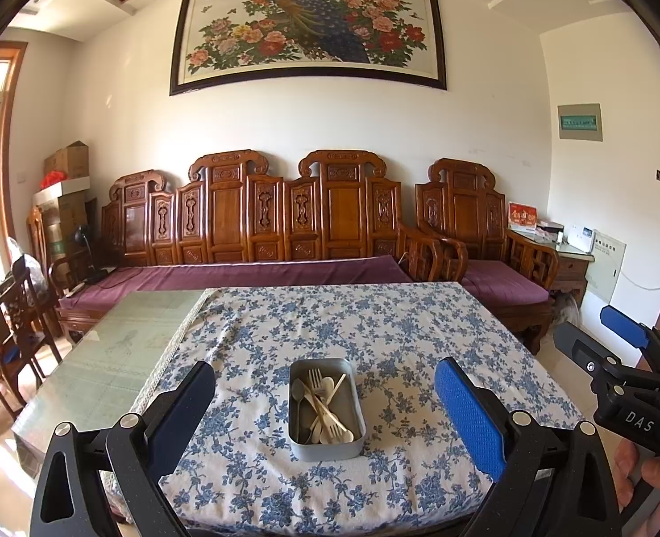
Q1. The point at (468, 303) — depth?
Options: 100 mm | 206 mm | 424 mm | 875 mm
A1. 875 mm

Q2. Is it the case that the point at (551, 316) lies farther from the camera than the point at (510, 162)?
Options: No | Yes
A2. No

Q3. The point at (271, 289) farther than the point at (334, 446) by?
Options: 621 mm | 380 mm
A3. 621 mm

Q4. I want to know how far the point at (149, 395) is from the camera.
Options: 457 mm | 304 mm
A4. 457 mm

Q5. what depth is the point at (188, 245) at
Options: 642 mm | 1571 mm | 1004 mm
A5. 1571 mm

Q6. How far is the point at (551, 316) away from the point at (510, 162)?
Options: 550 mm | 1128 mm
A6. 1128 mm

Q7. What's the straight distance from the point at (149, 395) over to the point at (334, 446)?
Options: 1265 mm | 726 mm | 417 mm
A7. 417 mm

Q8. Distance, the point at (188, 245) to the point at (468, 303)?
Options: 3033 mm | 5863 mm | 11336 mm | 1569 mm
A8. 1569 mm

